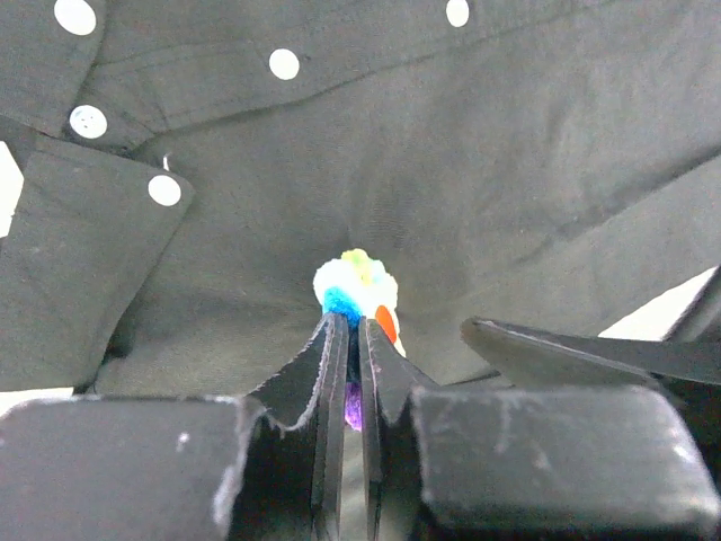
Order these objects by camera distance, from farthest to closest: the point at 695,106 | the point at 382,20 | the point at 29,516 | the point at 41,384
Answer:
the point at 695,106, the point at 382,20, the point at 41,384, the point at 29,516

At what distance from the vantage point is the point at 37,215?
0.16 meters

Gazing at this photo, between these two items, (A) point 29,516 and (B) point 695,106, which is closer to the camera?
(A) point 29,516

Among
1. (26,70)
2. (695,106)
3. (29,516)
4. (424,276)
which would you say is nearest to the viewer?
(29,516)

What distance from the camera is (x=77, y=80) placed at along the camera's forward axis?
0.16 metres

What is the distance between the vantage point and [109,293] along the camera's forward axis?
174 mm

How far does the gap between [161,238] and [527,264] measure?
198mm

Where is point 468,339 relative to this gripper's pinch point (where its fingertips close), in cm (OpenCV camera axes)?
(4.7, 0.9, 3.3)

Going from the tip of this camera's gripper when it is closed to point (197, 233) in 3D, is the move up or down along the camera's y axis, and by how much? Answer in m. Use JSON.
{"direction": "up", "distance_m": 0.035}

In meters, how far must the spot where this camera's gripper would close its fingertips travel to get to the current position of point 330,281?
0.02

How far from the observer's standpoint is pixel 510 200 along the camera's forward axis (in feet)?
0.81

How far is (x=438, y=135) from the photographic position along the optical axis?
0.727 ft

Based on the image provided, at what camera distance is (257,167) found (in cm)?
19.3

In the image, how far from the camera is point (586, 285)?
0.28 m

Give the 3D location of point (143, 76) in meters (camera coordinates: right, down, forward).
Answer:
(-0.083, -0.075, 0.167)

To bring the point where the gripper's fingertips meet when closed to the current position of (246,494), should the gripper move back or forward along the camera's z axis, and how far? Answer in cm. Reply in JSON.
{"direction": "back", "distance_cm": 11.2}

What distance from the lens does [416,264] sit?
0.775ft

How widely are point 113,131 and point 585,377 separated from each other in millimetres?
194

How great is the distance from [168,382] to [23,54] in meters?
0.14

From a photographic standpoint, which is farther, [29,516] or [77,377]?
[77,377]

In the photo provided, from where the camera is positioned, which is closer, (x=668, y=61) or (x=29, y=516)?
(x=29, y=516)

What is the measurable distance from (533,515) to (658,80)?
0.31 metres

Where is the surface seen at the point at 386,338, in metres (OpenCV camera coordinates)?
(0.007, 0.018, 0.123)

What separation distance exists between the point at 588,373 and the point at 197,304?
0.16 metres

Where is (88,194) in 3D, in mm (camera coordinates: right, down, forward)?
(-101, -29, 163)

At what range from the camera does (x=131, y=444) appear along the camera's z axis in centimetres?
3.2

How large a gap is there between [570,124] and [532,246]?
0.233 ft
